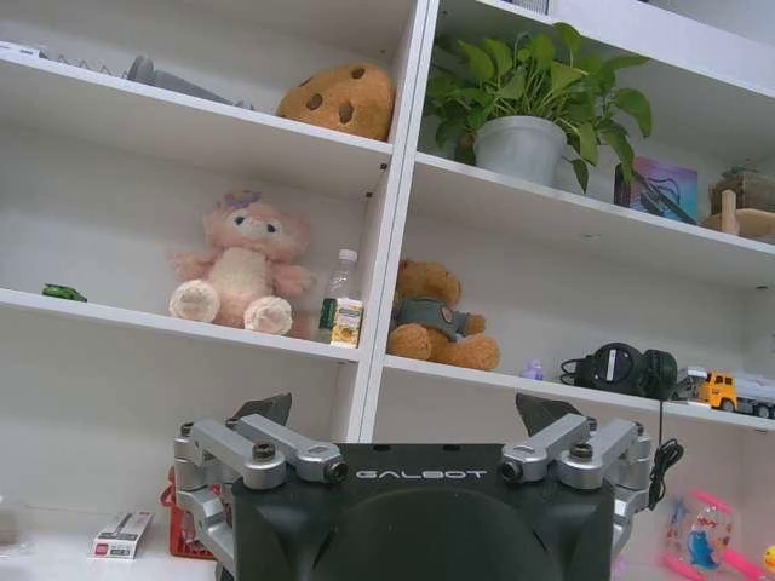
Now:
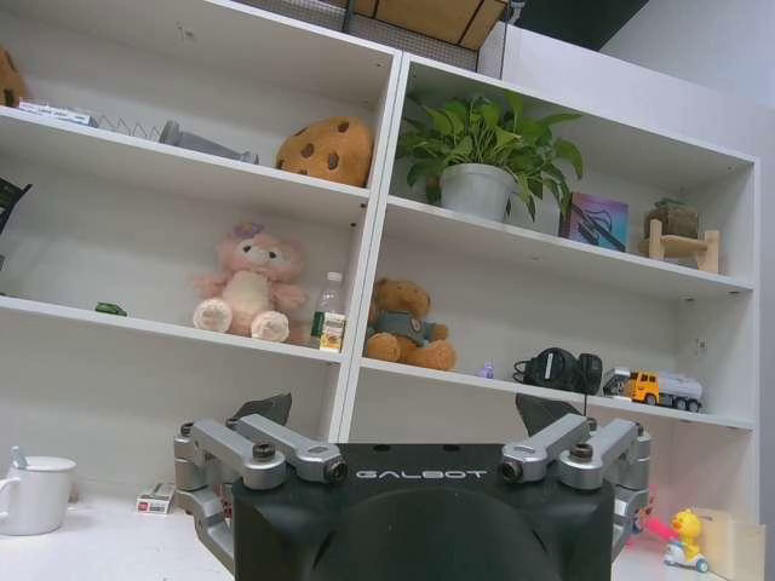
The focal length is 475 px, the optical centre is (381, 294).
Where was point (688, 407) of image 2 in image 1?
[771, 414]
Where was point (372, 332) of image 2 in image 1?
[395, 323]
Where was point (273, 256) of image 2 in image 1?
[271, 229]
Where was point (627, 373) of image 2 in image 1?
[704, 374]
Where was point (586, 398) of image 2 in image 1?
[662, 405]
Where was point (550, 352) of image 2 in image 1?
[611, 349]
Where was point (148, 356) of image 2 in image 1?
[118, 353]
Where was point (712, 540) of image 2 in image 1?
out of view
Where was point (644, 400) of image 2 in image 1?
[720, 406]
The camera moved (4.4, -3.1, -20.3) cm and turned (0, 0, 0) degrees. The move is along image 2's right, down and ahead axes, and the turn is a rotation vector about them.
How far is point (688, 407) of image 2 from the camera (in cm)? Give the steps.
Match in image 1: (771, 414)
Lens distortion: small
Corrected for the turn = (771, 414) rotated by (0, 0, 0) degrees = (771, 414)
Shift in x = 771 − 688 = 83 px
Pixels from centre = 771 − 381 = 390 px
Depth = (focal length × move right − pixels from centre × move ahead) / shift = (475 × 4.4 − 390 × (-20.3)) / 83 = (2090 − (-7917)) / 83 = 10007 / 83 = 120.6 cm
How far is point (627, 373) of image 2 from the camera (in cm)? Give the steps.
Match in image 1: (704, 374)
Lens distortion: small
Corrected for the turn = (704, 374) rotated by (0, 0, 0) degrees = (704, 374)
Shift in x = 704 − 627 = 77 px
Pixels from centre = 704 − 381 = 323 px
Depth = (focal length × move right − pixels from centre × move ahead) / shift = (475 × 4.4 − 323 × (-20.3)) / 77 = (2090 − (-6556.9)) / 77 = 8646.9 / 77 = 112.3 cm
